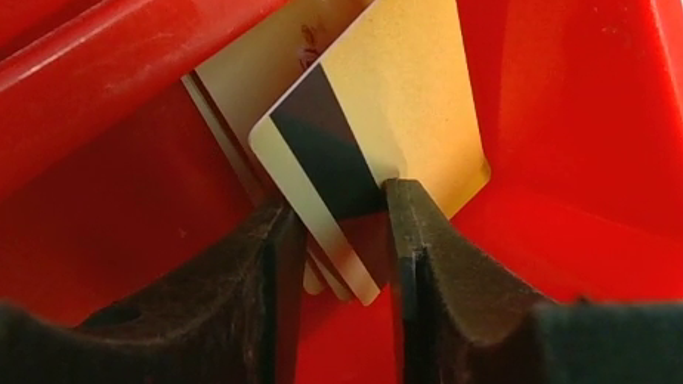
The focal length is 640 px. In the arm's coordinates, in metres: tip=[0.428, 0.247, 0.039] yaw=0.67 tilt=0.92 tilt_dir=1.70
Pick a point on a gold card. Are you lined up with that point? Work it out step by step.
Gold card: pixel (396, 107)
Spot straight below the gripper: (347, 189)
Error right in the picture ≈ 0.009 m
Error up in the picture ≈ 0.020 m
Picture right, in the arm's axes = (cos(yaw), sin(yaw)) = (cos(0.67), sin(0.67)) = (0.784, 0.621)
Picture up, in the arm's axes = (-sin(yaw), cos(yaw)) = (-0.621, 0.784)
Move = error right × picture right + error up × picture up = 0.009 × (0.784, 0.621) + 0.020 × (-0.621, 0.784) = (-0.005, 0.021) m
New position = tip + move = (0.428, 0.247) + (-0.005, 0.021) = (0.423, 0.268) m
Length of the move = √((-0.005)² + 0.021²) = 0.022 m
Lined up (within 0.02 m)? 0.022 ≥ 0.02, so no
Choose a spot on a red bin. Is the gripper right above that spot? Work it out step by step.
Red bin: pixel (618, 18)
Spot straight below the gripper: (347, 189)
Error right in the picture ≈ 0.028 m
Error up in the picture ≈ 0.039 m
Picture right, in the arm's axes = (cos(yaw), sin(yaw)) = (cos(0.67), sin(0.67)) = (0.784, 0.621)
Picture up, in the arm's axes = (-sin(yaw), cos(yaw)) = (-0.621, 0.784)
Move = error right × picture right + error up × picture up = 0.028 × (0.784, 0.621) + 0.039 × (-0.621, 0.784) = (-0.002, 0.048) m
New position = tip + move = (0.428, 0.247) + (-0.002, 0.048) = (0.426, 0.295) m
Length of the move = √((-0.002)² + 0.048²) = 0.048 m
Lined up (within 0.02 m)? 0.048 ≥ 0.02, so no
